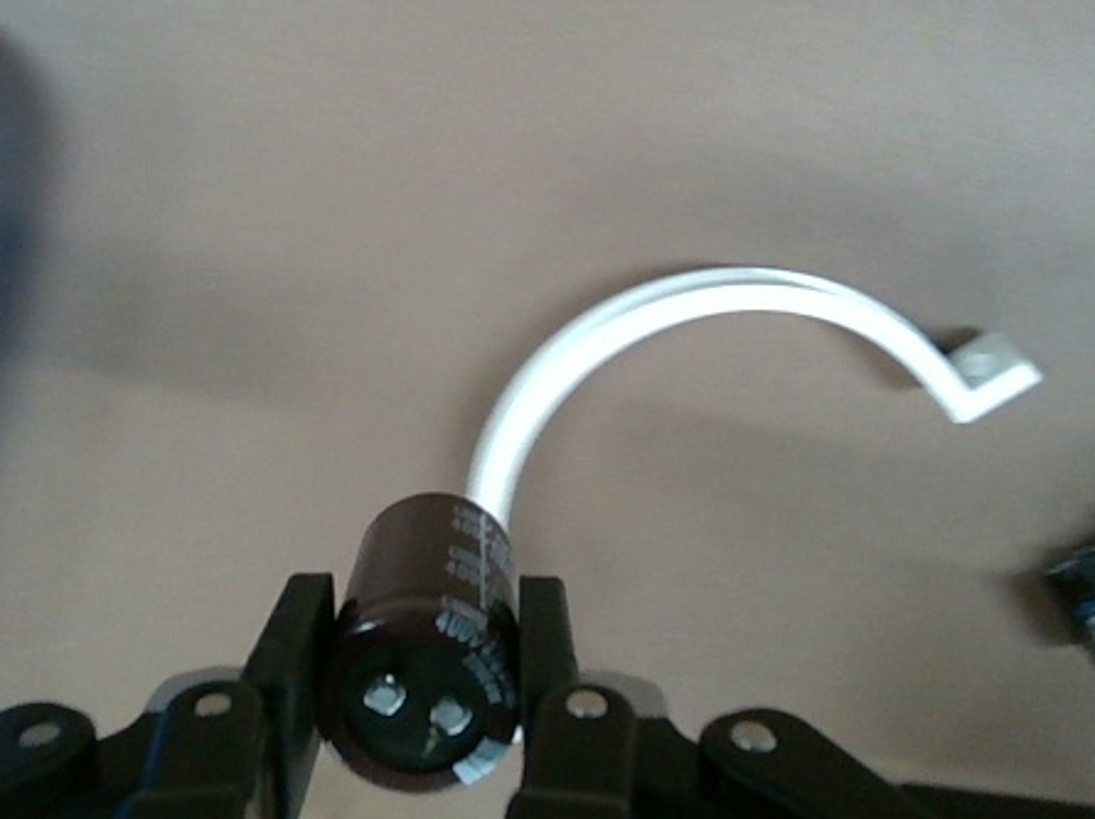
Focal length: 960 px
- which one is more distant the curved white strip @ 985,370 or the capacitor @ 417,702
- Of the pair the curved white strip @ 985,370 and the capacitor @ 417,702, the one farther out is the curved white strip.
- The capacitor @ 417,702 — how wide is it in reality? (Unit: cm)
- The true width of the capacitor @ 417,702 is 2.6 centimeters.
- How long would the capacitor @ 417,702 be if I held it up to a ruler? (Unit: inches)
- Along its longest axis, the capacitor @ 417,702 measures 2.0 inches.
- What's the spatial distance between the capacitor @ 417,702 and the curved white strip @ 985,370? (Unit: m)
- The distance separating the capacitor @ 417,702 and the curved white strip @ 985,370 is roughly 0.211 meters.
